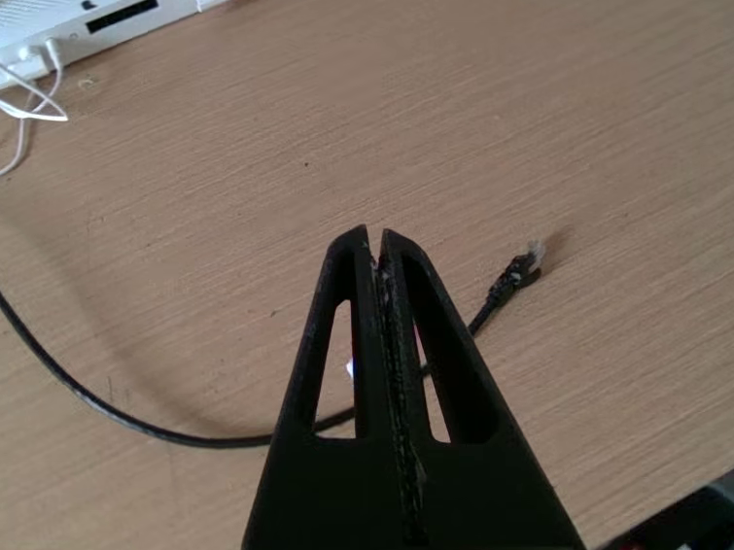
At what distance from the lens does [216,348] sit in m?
0.337

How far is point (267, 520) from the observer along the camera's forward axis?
71 millimetres

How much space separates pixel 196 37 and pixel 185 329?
236 mm

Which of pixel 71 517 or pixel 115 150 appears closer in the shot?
pixel 71 517

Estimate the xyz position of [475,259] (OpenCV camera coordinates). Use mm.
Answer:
(59, -8, 356)

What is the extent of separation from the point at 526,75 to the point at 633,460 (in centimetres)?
24.8

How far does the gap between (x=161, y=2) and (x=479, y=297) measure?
0.320m

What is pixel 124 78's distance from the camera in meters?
0.442

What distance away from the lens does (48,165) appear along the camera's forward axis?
406 mm

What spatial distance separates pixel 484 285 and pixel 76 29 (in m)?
0.340

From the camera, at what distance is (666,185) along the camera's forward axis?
1.228 ft

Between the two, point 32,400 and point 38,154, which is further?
point 38,154

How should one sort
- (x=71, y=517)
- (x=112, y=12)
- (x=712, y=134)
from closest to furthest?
(x=71, y=517)
(x=712, y=134)
(x=112, y=12)

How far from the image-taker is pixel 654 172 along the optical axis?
379 millimetres

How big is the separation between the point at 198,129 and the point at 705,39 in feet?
1.106

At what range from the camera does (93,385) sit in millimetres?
329

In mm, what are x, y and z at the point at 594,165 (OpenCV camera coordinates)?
(132, -64, 383)

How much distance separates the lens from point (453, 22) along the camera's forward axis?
1.478 feet

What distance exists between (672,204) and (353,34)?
0.780 feet

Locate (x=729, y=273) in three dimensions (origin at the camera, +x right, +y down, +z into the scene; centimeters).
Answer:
(18.8, -0.1, 34.5)

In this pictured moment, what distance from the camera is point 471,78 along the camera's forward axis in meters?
0.423

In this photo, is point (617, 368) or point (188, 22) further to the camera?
point (188, 22)

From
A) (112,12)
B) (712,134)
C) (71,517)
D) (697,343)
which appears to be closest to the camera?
(71,517)
